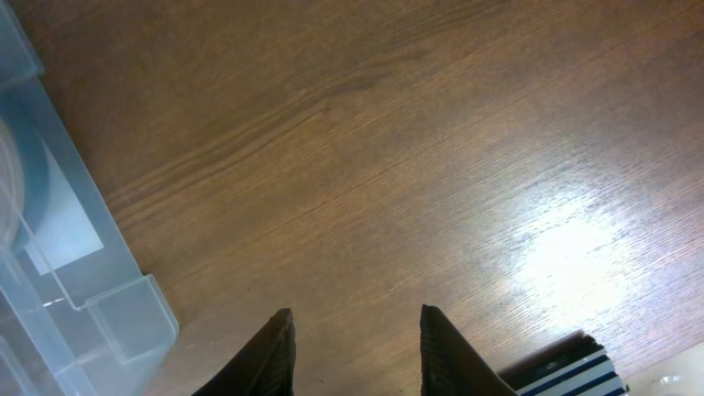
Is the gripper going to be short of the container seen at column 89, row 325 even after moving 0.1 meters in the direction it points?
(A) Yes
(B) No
(A)
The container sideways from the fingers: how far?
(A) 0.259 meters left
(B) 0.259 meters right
(A)
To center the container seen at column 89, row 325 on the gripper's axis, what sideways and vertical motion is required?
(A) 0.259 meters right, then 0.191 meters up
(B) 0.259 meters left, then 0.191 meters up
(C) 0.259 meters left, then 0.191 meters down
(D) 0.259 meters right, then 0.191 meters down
(C)
